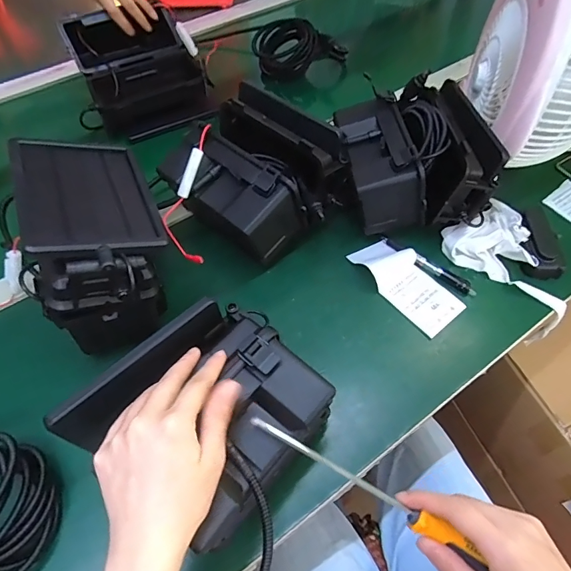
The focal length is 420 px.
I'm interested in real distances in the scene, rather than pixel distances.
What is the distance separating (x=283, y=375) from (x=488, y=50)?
1.688 ft

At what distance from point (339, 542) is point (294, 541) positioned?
0.06 meters

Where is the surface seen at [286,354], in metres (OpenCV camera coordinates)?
(0.001, 0.061, 0.372)

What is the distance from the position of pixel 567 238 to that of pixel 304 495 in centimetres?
47.2

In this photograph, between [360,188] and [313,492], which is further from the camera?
[360,188]

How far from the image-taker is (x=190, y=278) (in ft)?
1.82

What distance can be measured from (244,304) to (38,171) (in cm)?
25.2

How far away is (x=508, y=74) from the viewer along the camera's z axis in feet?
1.64

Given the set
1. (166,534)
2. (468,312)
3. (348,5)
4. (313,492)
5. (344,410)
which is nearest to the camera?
(166,534)

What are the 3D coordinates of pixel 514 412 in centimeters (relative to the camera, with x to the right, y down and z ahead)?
(39.6, 21.9, 70.4)

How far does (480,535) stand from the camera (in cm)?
28.4

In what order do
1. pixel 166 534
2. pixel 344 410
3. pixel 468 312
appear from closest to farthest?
1. pixel 166 534
2. pixel 344 410
3. pixel 468 312

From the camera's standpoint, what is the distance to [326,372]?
47.1cm

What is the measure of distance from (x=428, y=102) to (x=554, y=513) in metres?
0.69

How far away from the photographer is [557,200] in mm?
592

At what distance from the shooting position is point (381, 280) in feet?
1.71

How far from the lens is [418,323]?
19.54 inches

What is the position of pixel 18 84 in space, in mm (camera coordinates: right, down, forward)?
(-484, -364, 800)

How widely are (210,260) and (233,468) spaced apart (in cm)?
29.5

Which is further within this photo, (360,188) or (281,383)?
(360,188)

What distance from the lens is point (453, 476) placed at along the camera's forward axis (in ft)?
1.85

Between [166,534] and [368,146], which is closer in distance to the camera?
[166,534]

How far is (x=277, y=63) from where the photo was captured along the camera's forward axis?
809mm
